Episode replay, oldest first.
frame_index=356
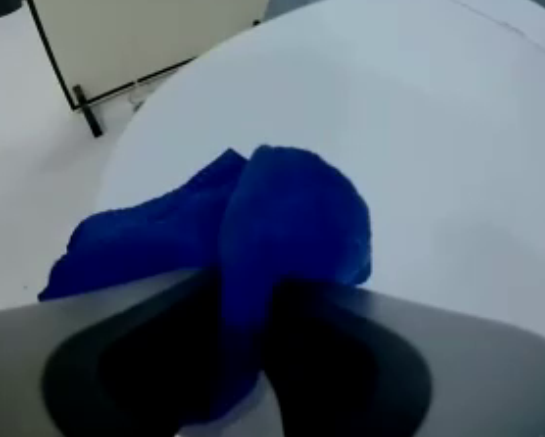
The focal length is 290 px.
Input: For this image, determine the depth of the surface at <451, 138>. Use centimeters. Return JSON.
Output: {"result_cm": 20.6}
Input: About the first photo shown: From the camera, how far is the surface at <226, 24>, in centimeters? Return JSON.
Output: {"result_cm": 85.9}
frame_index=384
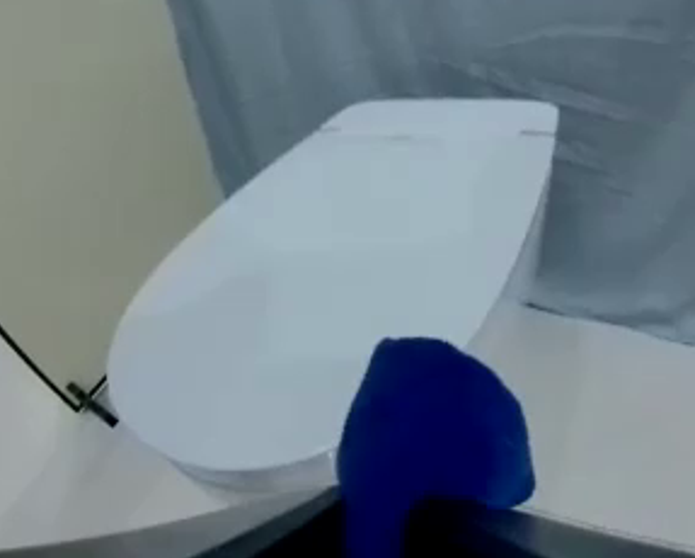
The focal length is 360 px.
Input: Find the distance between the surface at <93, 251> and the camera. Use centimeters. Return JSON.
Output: {"result_cm": 85.8}
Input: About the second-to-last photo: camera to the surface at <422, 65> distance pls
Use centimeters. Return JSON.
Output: {"result_cm": 24.0}
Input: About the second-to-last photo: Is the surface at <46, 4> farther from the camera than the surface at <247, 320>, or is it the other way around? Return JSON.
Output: {"result": "surface at <46, 4>"}
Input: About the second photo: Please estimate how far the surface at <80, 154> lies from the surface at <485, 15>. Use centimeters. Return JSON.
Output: {"result_cm": 96.4}
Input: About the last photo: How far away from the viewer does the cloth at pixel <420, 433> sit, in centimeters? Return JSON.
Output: {"result_cm": 9.2}
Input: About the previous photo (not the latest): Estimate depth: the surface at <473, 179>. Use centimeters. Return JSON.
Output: {"result_cm": 19.2}
